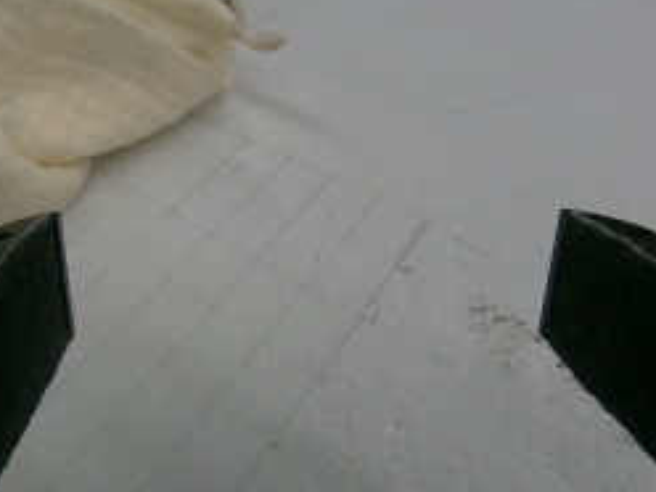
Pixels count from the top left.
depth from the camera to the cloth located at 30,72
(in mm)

184 mm

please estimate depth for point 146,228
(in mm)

198 mm

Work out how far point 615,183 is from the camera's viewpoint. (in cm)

22.6 cm

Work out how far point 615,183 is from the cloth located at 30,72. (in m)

0.214 m

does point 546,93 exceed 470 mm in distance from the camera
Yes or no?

no

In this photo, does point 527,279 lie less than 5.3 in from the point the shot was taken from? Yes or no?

no

